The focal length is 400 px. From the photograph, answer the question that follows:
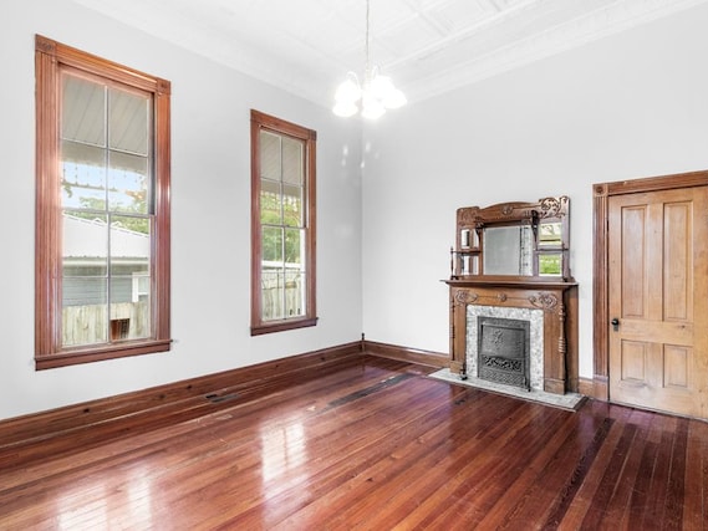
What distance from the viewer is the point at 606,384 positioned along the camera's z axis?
157 inches

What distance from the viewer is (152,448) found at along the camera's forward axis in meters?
2.96

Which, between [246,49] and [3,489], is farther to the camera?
[246,49]

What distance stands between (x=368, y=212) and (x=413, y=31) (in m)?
2.43

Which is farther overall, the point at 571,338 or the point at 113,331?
the point at 571,338

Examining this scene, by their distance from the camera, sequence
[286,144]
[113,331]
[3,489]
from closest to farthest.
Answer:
[3,489] < [113,331] < [286,144]

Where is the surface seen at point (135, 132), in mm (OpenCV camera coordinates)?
(-2074, -1260, 3727)

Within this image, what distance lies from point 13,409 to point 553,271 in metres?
5.02

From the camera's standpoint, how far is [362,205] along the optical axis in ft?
19.7

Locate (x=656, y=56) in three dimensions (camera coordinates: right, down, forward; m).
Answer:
(2.79, -1.93, 3.73)

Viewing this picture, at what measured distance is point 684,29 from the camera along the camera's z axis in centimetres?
361

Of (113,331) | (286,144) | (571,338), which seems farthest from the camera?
(286,144)

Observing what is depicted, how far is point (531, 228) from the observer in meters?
4.42

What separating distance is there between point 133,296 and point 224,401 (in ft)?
4.40

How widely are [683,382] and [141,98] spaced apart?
5.63 meters

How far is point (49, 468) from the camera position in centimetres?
265

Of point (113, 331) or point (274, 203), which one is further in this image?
point (274, 203)

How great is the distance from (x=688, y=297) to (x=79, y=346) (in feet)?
17.6

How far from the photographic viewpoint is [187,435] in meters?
3.18

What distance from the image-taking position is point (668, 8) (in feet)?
12.0

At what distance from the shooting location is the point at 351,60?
188 inches

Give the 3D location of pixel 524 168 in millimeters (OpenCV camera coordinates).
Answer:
(1919, -1096, 4537)

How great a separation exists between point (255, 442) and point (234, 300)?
1729mm
